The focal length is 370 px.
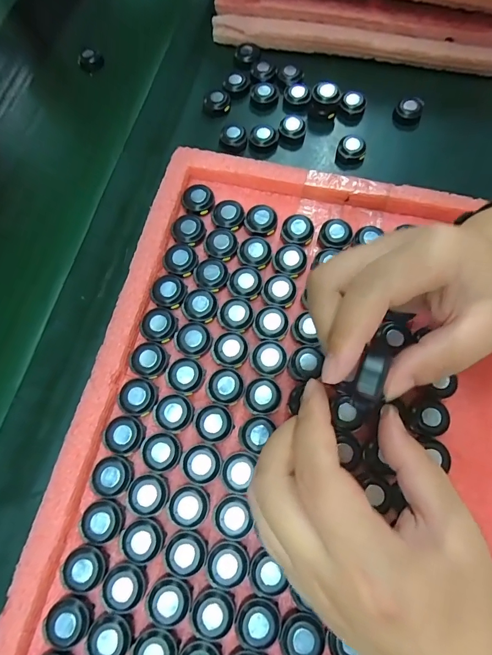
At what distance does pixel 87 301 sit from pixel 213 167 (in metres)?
0.175

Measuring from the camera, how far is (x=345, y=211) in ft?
1.155

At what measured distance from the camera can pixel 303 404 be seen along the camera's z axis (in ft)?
0.535

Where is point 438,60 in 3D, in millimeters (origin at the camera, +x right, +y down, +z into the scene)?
(215, -299, 413)

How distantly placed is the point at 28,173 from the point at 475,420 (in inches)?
44.32

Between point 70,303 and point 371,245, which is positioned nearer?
point 371,245

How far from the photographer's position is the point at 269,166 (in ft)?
1.143

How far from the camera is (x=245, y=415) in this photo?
298 mm

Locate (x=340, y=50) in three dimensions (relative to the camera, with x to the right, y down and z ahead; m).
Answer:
(0.109, -0.320, 0.425)

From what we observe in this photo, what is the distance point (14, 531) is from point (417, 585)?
307 mm

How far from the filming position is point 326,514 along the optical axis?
0.135 meters

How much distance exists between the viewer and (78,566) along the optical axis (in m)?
0.256

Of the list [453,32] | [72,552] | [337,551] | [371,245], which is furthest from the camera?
[453,32]

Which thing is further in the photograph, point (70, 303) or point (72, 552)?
point (70, 303)

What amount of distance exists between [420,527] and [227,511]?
15.1cm

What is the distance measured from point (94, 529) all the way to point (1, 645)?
84 mm

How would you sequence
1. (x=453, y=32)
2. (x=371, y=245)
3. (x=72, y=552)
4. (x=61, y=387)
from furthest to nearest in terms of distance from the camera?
(x=453, y=32)
(x=61, y=387)
(x=72, y=552)
(x=371, y=245)

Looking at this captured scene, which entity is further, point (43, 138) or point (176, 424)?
point (43, 138)

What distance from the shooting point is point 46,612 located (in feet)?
0.842

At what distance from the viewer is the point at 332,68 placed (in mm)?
438

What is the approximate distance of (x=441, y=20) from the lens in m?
0.389

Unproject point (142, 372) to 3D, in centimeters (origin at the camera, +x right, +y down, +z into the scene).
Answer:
(-8.4, 3.6, 29.9)

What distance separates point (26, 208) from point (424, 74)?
105.8 centimetres
